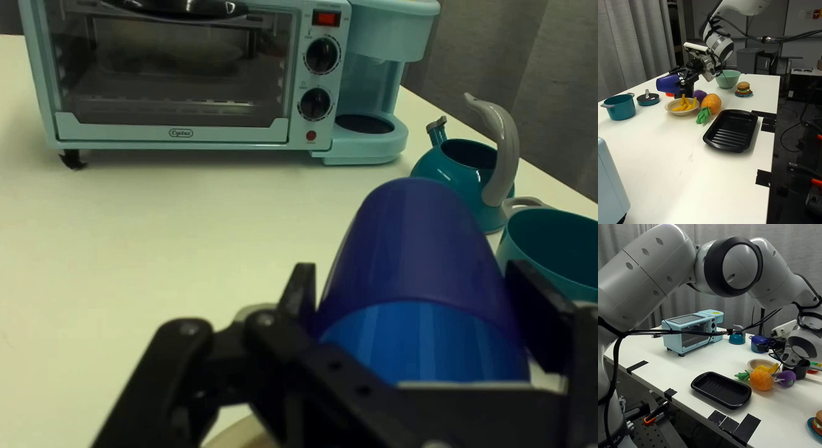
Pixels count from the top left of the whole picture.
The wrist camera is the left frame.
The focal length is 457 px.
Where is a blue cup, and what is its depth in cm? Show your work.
Position in the image: (416, 243)
Endpoints: (327, 280), (502, 279)
Apparent span = √((502 − 327)² + (280 − 279)²) = 175 px
Actual span ≈ 5.7 cm
Distance from the camera = focal length × actual span ÷ apparent span = 457 × 5.7 ÷ 175 = 14.9 cm
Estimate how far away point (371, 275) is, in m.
0.140
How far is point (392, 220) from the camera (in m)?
0.165
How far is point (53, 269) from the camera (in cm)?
35.6
